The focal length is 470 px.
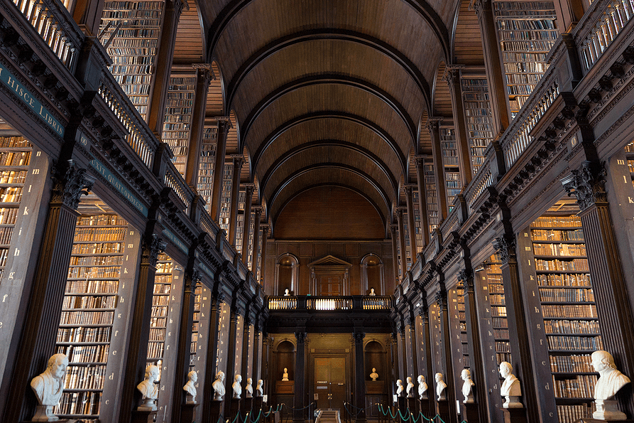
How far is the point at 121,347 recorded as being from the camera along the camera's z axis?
261 inches

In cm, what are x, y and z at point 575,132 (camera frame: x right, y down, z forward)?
(287, -88, 515)

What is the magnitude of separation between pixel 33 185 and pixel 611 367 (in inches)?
229

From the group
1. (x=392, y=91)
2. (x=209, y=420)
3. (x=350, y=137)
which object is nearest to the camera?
(x=209, y=420)

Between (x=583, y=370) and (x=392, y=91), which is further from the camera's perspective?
(x=392, y=91)

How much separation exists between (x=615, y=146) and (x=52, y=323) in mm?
5883

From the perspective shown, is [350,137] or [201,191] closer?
[201,191]

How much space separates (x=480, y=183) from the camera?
8.55 m

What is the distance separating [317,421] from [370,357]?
561cm

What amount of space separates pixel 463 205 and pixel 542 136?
381 cm

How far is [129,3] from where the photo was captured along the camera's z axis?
8688 millimetres

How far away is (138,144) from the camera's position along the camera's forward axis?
22.5 ft

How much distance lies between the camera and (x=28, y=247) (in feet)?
15.2

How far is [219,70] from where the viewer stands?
12126mm

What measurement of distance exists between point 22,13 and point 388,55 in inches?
434

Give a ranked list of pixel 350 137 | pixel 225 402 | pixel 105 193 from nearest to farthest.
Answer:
1. pixel 105 193
2. pixel 225 402
3. pixel 350 137

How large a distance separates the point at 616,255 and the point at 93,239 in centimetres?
725

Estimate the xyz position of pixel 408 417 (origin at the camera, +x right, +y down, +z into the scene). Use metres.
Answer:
(2.61, 5.86, 13.40)

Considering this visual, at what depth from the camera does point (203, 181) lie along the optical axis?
11.9 m

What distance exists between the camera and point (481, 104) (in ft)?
34.2

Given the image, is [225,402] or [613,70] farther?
[225,402]

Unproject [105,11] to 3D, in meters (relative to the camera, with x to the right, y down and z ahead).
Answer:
(-3.85, -3.64, 8.58)

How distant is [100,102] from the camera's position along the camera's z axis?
5.45 m
